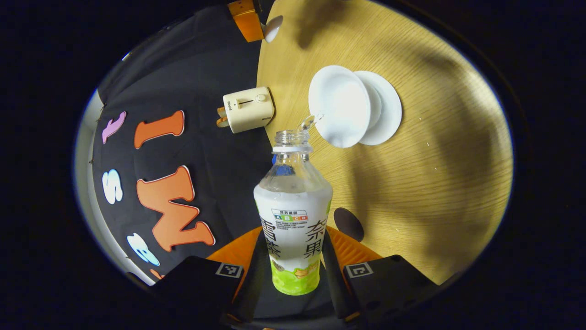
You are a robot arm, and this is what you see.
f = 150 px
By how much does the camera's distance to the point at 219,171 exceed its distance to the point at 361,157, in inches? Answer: 14.0
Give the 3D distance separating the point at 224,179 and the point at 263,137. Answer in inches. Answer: 10.5
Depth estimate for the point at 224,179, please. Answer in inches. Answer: 21.7
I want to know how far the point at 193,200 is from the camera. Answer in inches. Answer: 19.2
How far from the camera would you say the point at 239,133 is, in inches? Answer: 22.6
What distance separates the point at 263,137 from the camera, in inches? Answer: 24.8
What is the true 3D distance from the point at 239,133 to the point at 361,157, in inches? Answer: 20.7
